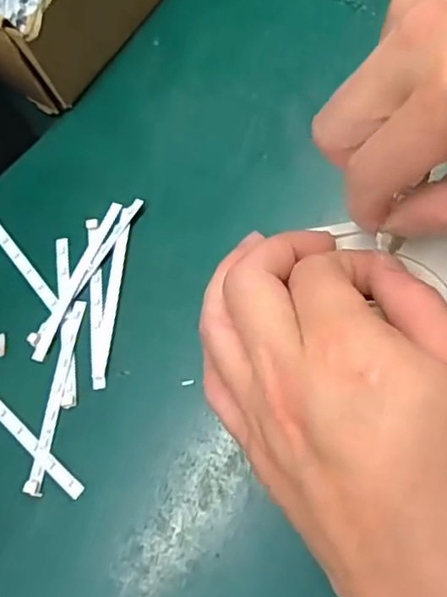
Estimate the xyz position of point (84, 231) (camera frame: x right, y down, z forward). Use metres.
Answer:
(-0.071, -0.038, 0.313)

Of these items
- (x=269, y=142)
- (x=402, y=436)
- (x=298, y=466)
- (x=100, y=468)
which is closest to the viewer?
(x=402, y=436)

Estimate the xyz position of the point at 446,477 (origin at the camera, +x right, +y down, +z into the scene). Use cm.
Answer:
(6.2, 4.7, 15.4)

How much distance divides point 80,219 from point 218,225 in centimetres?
7.4

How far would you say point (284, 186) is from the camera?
303 millimetres

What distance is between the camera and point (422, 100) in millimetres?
164

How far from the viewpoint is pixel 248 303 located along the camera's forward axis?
201 millimetres

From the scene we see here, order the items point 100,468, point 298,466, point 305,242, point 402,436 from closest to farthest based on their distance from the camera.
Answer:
1. point 402,436
2. point 298,466
3. point 305,242
4. point 100,468

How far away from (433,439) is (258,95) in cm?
23.1

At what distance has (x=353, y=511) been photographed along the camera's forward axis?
0.166 m

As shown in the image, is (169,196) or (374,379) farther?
(169,196)

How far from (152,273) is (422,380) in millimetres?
172

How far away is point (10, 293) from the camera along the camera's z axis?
0.313 meters

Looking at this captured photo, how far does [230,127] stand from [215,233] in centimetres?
6.5

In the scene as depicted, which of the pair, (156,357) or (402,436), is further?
(156,357)

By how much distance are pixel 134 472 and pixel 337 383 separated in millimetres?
140

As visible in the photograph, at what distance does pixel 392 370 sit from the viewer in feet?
0.535

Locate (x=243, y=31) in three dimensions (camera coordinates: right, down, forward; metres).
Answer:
(0.014, -0.167, 0.337)

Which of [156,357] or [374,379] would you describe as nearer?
[374,379]

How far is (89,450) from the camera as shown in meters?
0.282

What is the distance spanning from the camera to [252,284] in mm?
204

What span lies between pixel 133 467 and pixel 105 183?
0.486ft

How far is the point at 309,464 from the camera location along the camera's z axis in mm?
173
